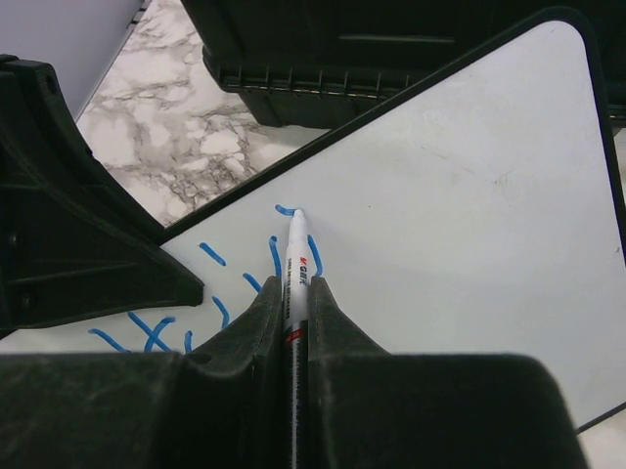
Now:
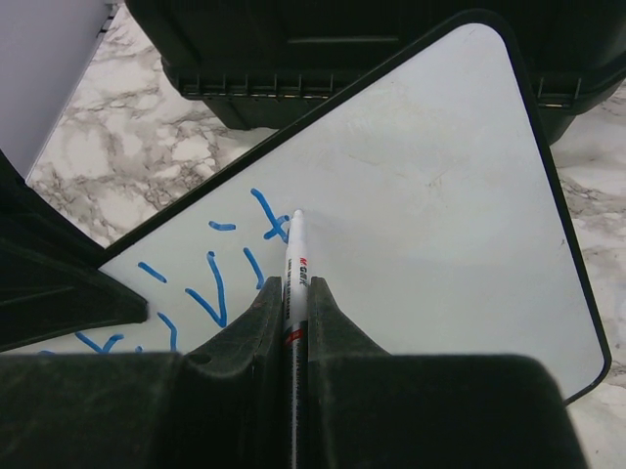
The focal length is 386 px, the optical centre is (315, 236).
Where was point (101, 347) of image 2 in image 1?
[151, 329]
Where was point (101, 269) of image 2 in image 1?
[163, 247]
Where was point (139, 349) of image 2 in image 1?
[188, 334]
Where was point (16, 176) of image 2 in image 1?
[85, 146]
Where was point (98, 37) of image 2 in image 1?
[128, 28]
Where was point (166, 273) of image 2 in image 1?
[226, 255]
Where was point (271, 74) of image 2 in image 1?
[316, 70]
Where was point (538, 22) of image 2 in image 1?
[602, 30]
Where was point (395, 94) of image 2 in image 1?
[475, 87]
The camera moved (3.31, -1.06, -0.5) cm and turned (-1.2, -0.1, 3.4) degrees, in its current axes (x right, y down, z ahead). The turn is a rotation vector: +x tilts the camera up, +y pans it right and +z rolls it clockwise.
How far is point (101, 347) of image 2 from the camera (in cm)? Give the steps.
In image 1: (151, 329)
Lens distortion: small
Corrected for the turn = (151, 329) rotated by (1.2, 0.1, -3.4) degrees = (158, 330)
Disparity in x = 158 - 101 = 57 px
Pixels from centre = 158 - 315 = -157 px
Depth = (focal length * move right - pixels from centre * move ahead) / disparity = (386 * 3.31 - (-157) * (-0.5)) / 57 = (1277.66 - 78.5) / 57 = 1199.16 / 57 = 21.0 cm
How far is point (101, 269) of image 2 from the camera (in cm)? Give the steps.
In image 1: (163, 247)
Lens distortion: small
Corrected for the turn = (163, 247) rotated by (1.2, 0.1, -3.4) degrees = (165, 248)
Disparity in x = 165 - 101 = 64 px
Pixels from centre = 165 - 315 = -150 px
Depth = (focal length * move right - pixels from centre * move ahead) / disparity = (386 * 3.31 - (-150) * (-0.5)) / 64 = (1277.66 - 75) / 64 = 1202.66 / 64 = 18.8 cm
